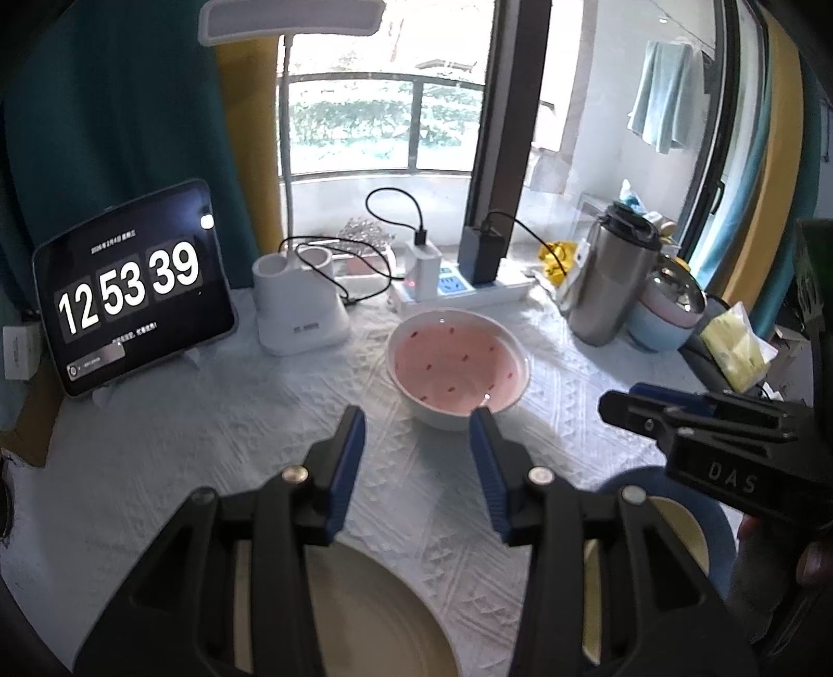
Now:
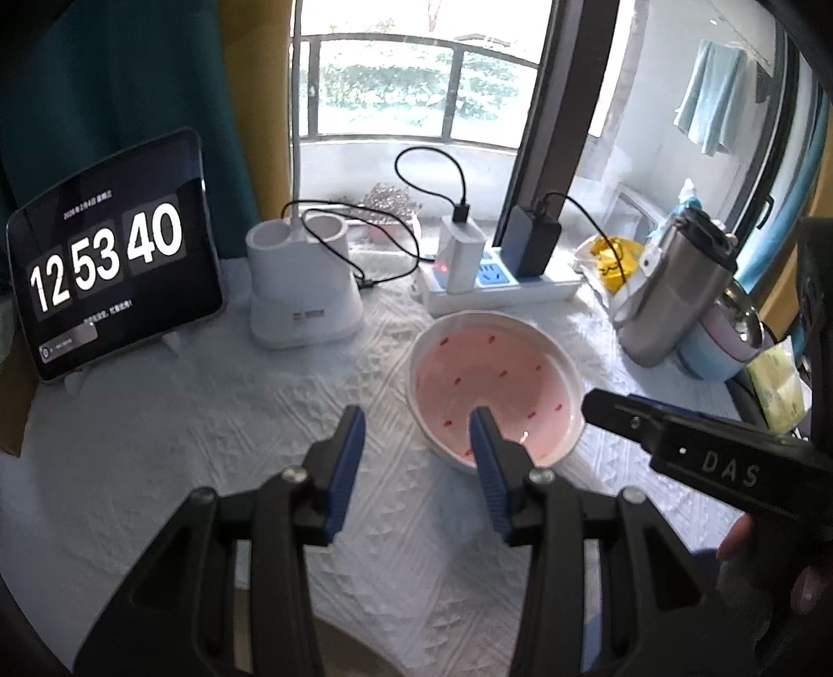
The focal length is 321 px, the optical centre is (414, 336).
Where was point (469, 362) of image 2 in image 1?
[436, 350]
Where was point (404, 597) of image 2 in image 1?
[402, 535]
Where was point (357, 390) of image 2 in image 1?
[350, 381]
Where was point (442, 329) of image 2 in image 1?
[411, 325]
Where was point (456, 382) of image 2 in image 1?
[428, 367]
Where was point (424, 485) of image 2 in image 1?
[409, 445]
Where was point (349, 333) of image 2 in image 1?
[339, 339]
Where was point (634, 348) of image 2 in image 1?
[583, 331]
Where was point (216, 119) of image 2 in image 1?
[222, 171]
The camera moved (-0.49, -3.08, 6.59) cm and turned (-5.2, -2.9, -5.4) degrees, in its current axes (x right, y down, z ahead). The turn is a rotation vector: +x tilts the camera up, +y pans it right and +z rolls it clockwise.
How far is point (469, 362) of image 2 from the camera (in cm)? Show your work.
Same point in image 1: (436, 350)
Lens distortion: small
With the camera's turn undone = (436, 350) rotated by (5.2, 2.9, 5.4) degrees = (452, 324)
Parallax in y = 324 - 362 = -38 px
Pixels from centre = 324 - 336 = -12 px
Depth = (focal length * move down - pixels from centre * move ahead) / parallax = (321 * (-3.08) - (-12) * 6.59) / (-38) = (-988.68 - (-79.08)) / (-38) = -909.6 / (-38) = 23.9 cm
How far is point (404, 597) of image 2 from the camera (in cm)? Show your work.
Same point in image 1: (402, 535)
Lens distortion: too large to triangulate
Depth ~ 14.1 cm
